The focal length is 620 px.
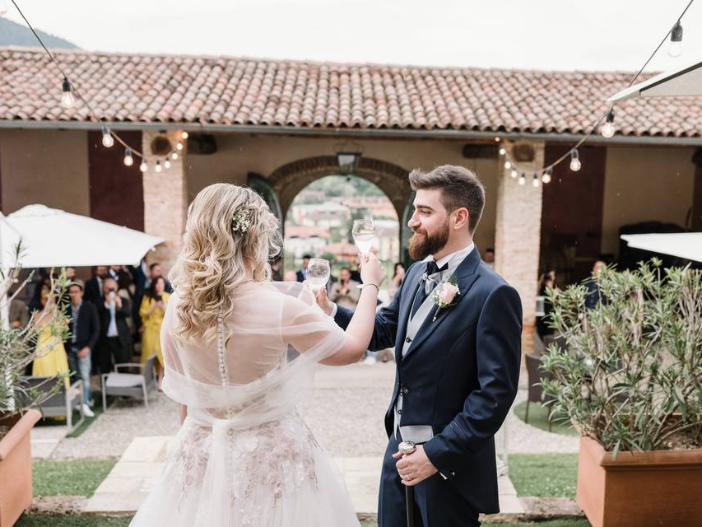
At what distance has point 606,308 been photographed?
11.1 ft

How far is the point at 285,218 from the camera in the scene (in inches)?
506

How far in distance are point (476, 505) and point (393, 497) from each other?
315 millimetres

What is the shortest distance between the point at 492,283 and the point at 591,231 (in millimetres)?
11900

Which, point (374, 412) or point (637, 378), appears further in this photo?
point (374, 412)

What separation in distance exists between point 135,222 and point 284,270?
3.23 meters

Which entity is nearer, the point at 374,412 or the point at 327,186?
the point at 374,412

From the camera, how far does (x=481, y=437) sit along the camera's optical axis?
80.0 inches

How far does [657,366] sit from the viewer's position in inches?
122

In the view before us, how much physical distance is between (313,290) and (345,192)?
11.1m

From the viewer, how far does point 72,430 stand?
6.70 meters

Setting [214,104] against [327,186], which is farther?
[327,186]

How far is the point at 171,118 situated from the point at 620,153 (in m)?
9.11

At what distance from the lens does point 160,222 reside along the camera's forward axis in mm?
9441

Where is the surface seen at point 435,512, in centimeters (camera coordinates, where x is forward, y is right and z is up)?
(223, 31, -90)

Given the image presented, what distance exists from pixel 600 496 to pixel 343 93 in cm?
841

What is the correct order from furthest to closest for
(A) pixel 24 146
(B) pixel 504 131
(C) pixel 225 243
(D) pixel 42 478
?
(A) pixel 24 146 → (B) pixel 504 131 → (D) pixel 42 478 → (C) pixel 225 243

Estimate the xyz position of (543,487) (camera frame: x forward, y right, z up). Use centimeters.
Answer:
(442, 138, -161)

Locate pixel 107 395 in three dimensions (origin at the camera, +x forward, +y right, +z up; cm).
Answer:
(808, -314, -170)

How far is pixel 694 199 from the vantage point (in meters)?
13.0

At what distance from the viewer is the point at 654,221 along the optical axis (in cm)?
1279

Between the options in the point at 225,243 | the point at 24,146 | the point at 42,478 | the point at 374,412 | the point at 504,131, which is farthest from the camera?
the point at 24,146

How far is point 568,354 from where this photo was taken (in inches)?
130
